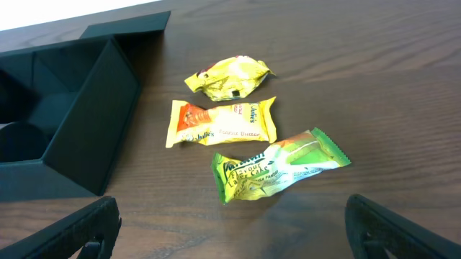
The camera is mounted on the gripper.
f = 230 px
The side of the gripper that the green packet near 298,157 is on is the right.
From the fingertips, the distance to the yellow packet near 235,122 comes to 163mm.
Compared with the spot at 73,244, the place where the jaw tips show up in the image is higher.
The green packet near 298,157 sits 209mm from the camera.
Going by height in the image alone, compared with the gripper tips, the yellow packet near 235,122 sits higher.
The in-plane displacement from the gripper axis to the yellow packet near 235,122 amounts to 7mm right and 28mm down.
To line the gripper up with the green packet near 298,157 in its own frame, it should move 62mm right and 39mm down.
